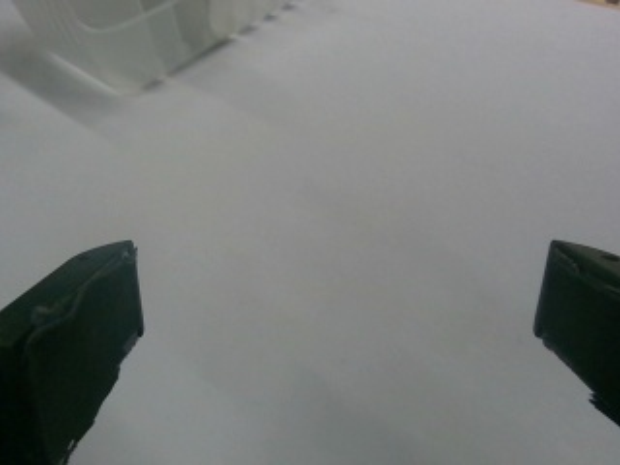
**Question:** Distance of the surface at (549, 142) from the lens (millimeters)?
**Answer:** 251

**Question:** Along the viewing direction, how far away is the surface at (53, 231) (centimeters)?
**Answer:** 22.6

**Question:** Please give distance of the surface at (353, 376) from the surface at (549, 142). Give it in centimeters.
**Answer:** 18.5

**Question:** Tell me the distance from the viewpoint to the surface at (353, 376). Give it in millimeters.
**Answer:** 172

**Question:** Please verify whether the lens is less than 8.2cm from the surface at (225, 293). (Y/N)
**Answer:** N

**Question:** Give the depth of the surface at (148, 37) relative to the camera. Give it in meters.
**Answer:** 0.274

